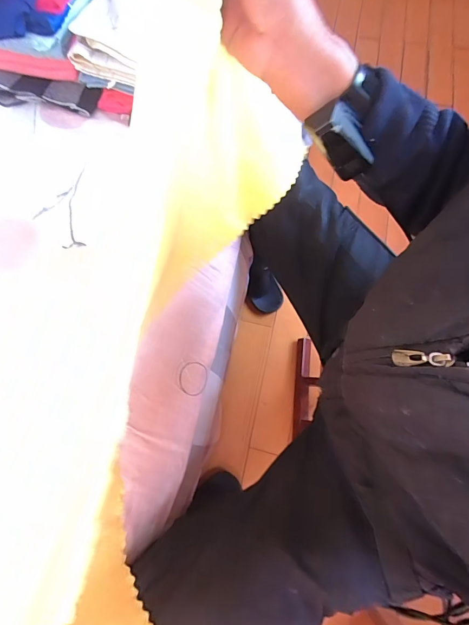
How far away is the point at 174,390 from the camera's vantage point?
493 mm

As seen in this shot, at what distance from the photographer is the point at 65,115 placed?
1.909 ft

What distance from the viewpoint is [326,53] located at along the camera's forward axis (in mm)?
270

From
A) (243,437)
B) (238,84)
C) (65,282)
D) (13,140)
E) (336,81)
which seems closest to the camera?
(336,81)

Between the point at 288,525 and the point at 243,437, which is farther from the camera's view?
the point at 243,437

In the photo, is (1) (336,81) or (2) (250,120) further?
(2) (250,120)

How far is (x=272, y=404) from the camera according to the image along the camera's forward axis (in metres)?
0.93

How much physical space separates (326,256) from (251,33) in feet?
1.02

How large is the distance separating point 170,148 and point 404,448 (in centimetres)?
40.1

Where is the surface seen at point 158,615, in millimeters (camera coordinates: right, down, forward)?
(-76, 299, 390)

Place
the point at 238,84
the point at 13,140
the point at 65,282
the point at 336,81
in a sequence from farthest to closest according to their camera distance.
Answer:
the point at 13,140 > the point at 65,282 > the point at 238,84 > the point at 336,81

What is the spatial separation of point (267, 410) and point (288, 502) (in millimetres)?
505

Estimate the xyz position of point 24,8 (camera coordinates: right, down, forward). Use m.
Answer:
(-0.302, -0.436, 0.458)

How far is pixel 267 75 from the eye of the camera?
11.77 inches

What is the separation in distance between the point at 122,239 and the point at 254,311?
1.742 ft

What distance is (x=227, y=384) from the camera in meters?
0.96

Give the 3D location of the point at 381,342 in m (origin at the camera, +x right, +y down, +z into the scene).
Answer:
(0.107, 0.020, 0.262)

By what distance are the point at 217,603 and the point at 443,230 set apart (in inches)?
16.39

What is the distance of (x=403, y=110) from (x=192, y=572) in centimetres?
50.2

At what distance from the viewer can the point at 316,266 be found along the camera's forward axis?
52.7 centimetres

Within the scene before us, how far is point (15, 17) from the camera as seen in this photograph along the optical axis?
1.526 ft

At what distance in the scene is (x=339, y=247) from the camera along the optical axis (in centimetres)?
51.7
